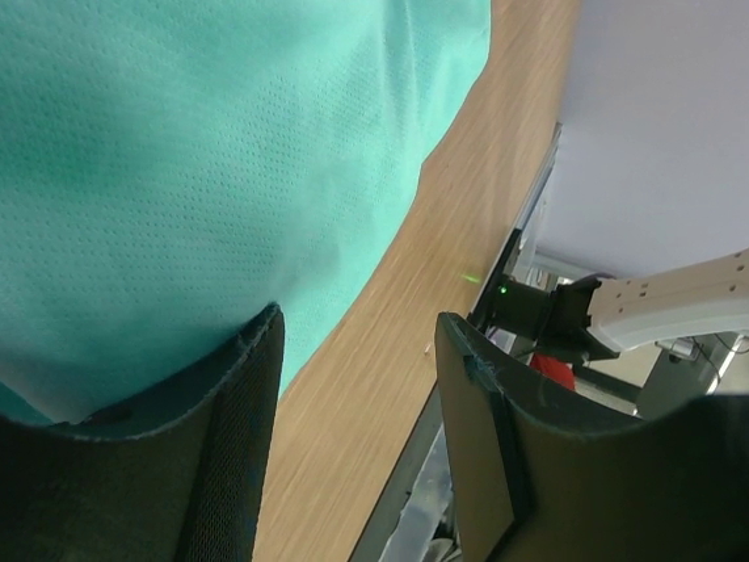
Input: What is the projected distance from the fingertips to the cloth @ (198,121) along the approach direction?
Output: 0.7 cm
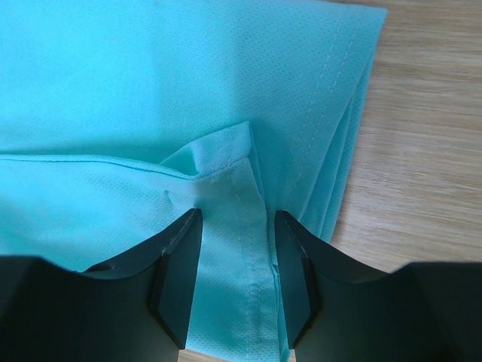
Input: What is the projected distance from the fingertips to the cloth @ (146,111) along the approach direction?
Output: 4.2 cm
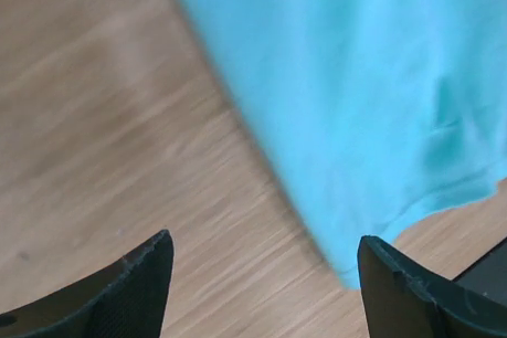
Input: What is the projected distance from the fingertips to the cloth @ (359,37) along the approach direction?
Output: 12.2 cm
